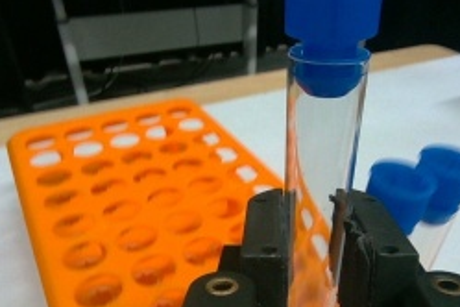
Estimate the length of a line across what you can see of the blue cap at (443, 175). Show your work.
Actual size: about 2.2 cm
Edge pixels: (423, 218), (456, 148)
Size in pixels = sqrt((456 - 423)^2 + (218 - 148)^2) = 77 px
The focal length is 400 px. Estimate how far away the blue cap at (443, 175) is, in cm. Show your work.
Distance = focal length * actual size / size in pixels = 400 * 2.2 / 77 = 11.4 cm
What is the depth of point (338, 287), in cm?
8.9
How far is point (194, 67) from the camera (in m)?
2.126
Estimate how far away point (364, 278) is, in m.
0.076
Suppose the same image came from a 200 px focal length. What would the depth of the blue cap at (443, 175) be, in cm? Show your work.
Distance = focal length * actual size / size in pixels = 200 * 2.2 / 77 = 5.7 cm
